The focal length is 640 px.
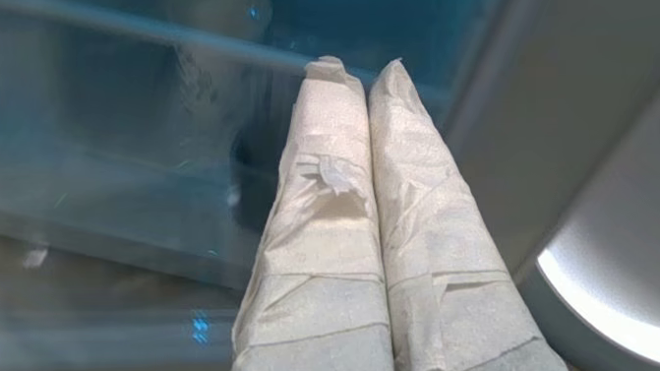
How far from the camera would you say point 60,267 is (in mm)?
441

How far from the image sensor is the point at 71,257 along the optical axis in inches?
17.43

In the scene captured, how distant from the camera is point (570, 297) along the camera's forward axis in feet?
1.540

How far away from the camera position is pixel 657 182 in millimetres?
611

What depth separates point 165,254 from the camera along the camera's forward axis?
43.8 centimetres

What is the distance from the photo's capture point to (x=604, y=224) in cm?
57.2

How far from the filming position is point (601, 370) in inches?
18.20

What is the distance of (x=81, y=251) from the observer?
1.447ft

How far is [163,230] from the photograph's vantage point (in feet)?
1.443
